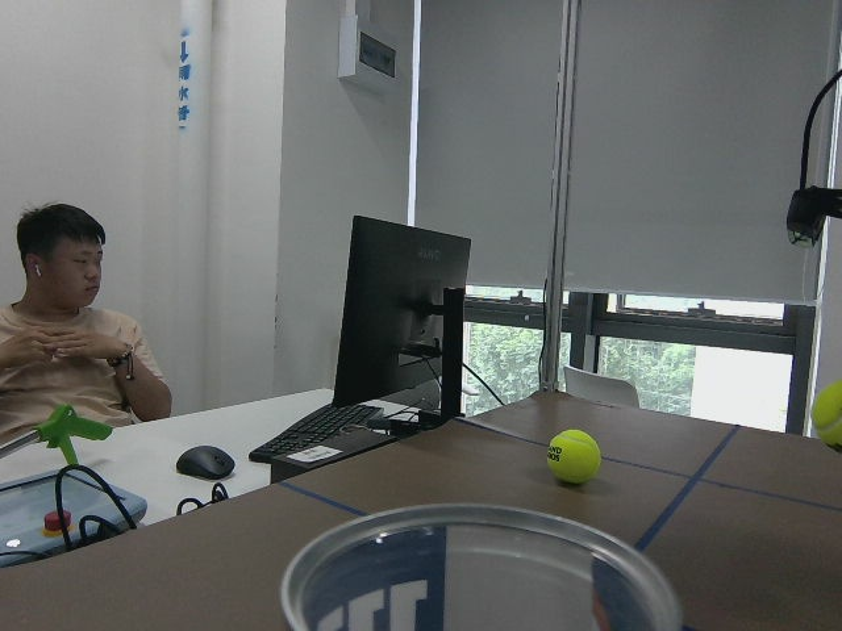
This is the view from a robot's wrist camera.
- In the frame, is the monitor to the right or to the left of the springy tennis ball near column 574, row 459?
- left
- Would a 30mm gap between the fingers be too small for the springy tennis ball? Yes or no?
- yes
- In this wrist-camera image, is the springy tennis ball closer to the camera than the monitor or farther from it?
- closer
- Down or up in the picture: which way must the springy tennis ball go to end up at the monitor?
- up
